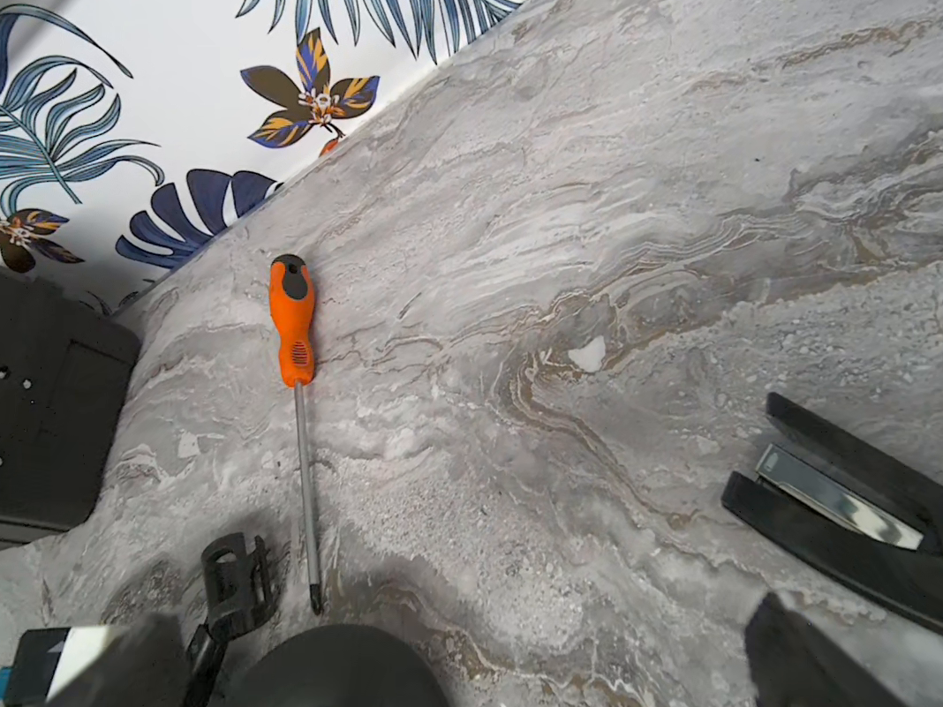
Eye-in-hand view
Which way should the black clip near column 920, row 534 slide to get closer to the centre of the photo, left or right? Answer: left
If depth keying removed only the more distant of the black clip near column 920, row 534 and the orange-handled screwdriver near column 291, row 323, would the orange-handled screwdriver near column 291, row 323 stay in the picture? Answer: no
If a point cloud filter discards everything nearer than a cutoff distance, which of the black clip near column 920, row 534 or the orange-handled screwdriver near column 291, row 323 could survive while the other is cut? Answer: the orange-handled screwdriver
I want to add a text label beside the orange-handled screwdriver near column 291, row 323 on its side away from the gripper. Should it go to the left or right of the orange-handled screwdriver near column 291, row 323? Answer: left
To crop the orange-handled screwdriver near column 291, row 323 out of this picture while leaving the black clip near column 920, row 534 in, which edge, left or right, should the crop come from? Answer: left
